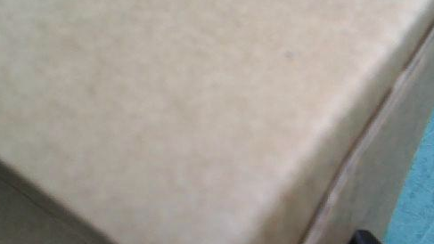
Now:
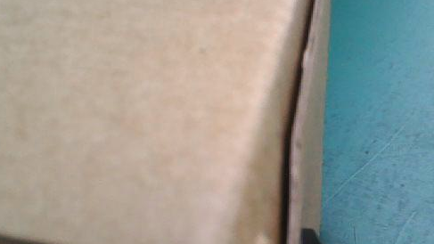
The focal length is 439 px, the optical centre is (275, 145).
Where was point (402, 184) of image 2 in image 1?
out of view
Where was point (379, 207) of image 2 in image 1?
[412, 195]
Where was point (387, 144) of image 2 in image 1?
[430, 133]
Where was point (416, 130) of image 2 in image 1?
out of view
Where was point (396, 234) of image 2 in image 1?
[425, 226]
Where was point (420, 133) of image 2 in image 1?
out of view
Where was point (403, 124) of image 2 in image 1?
out of view
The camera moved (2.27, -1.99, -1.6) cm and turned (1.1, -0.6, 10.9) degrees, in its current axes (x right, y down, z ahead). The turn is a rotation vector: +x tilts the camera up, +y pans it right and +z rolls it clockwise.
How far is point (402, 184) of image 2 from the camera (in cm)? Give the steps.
Match in image 1: out of view, so can't triangulate
Depth ≈ 27.5 cm
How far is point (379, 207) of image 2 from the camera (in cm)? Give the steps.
Match in image 1: (412, 195)
Lens distortion: small
Without the rotation = (412, 195) rotated by (-1.1, 0.6, -10.9) degrees = (425, 176)
Shift in x = 425 - 379 = 46 px
Pixels from centre = 425 - 275 = 150 px
Depth = (focal length × move right - pixels from centre × move ahead) / shift = (439 × 2.27 - 150 × (-1.6)) / 46 = (996.53 - (-240)) / 46 = 1236.53 / 46 = 26.9 cm
